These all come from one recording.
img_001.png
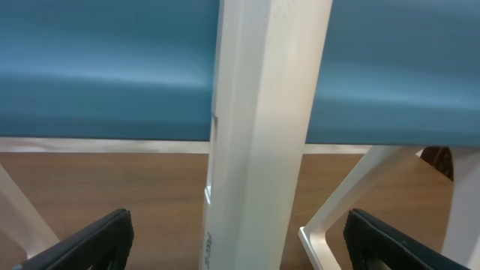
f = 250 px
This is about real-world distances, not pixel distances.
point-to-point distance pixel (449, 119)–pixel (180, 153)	38 centimeters
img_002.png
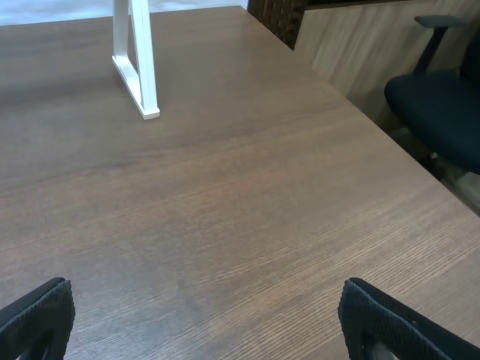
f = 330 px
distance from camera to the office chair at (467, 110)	133 centimeters
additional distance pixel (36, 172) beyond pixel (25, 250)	6 centimeters
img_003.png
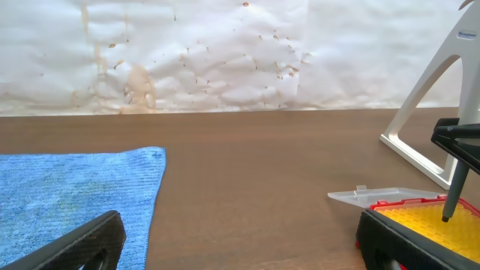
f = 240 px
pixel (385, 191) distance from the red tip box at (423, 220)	12 centimeters
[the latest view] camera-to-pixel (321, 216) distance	33 centimeters
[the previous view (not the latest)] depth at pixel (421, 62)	153 centimeters
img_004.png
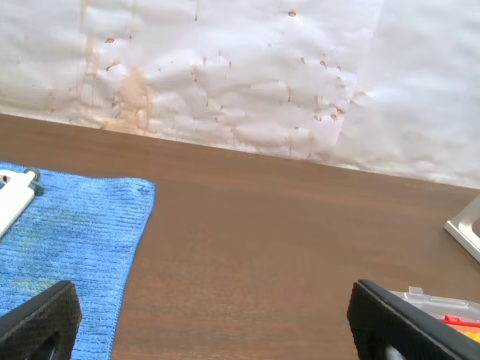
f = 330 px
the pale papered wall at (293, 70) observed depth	57 centimeters
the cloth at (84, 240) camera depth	33 centimeters
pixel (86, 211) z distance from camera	37 centimeters
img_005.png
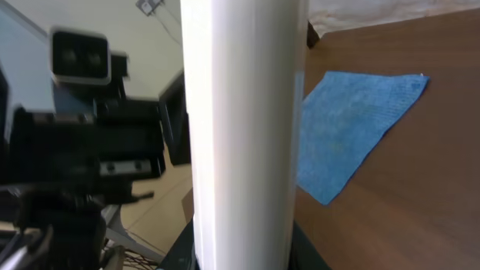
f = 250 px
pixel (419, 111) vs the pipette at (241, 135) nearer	the pipette at (241, 135)
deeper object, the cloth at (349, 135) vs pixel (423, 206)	the cloth at (349, 135)
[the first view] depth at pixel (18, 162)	36 centimeters
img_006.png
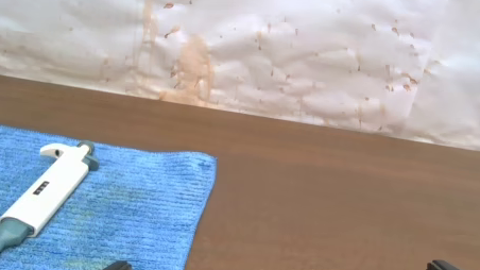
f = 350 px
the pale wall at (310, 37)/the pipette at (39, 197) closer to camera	the pipette
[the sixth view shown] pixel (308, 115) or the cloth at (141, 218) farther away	pixel (308, 115)
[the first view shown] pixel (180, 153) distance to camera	43 centimeters
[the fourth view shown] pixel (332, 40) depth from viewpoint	56 centimeters
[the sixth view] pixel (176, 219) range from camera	35 centimeters
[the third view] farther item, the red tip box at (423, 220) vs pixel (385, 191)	pixel (385, 191)
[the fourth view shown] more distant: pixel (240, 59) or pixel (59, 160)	pixel (240, 59)
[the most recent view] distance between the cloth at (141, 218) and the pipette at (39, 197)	9 centimeters
